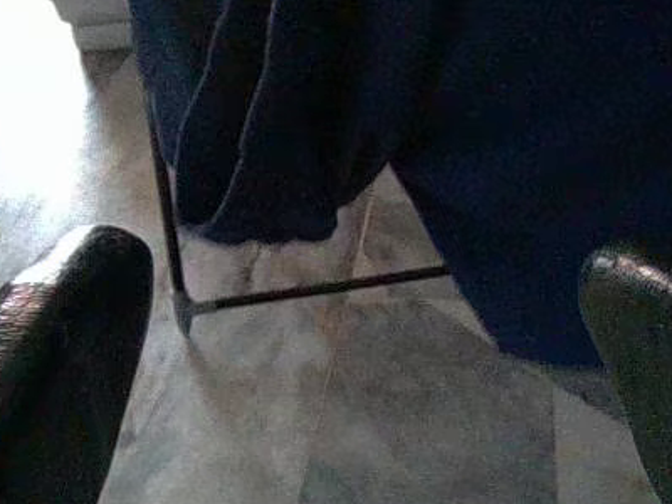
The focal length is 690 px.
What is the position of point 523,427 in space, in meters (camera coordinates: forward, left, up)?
(0.872, -0.237, -0.222)

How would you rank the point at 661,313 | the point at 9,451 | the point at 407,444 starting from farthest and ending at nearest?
the point at 407,444, the point at 661,313, the point at 9,451

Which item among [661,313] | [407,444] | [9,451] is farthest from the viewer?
[407,444]

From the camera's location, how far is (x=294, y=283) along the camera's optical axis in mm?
1016

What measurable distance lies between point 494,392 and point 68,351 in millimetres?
886

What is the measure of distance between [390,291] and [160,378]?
349 millimetres

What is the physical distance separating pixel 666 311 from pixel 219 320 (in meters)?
0.910

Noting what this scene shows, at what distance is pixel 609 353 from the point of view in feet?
0.313

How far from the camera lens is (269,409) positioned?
872 mm

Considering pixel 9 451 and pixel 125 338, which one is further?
pixel 125 338

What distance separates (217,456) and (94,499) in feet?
2.574

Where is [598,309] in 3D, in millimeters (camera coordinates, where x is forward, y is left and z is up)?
(97, -37, -8)

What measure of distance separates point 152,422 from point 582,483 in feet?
1.730

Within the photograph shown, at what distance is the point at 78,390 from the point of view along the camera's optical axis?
2.85 inches

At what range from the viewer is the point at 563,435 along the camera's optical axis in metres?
0.868

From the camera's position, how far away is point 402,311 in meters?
0.988

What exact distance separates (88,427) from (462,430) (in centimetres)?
83.7

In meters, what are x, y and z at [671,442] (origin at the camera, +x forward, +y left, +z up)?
(0.081, -0.039, -0.022)

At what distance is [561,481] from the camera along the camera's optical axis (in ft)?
2.711

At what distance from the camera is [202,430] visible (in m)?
0.847

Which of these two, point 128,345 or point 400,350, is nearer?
point 128,345

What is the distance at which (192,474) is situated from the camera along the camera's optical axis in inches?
31.82

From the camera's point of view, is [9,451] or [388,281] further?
[388,281]
